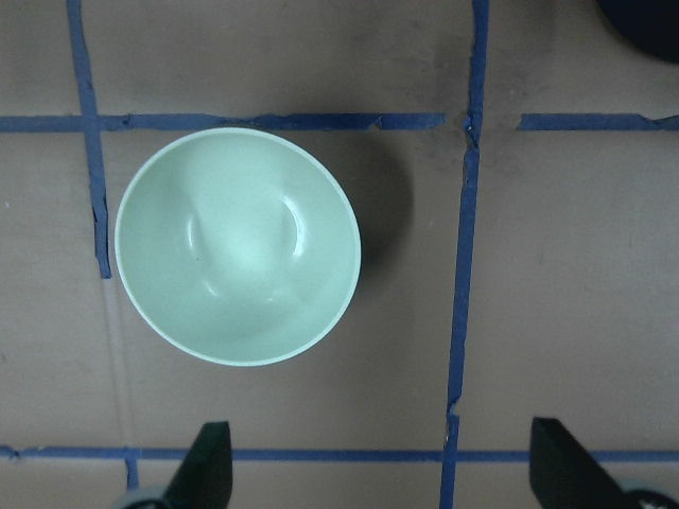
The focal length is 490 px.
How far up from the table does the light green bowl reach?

0.051 metres

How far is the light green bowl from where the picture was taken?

0.318 metres

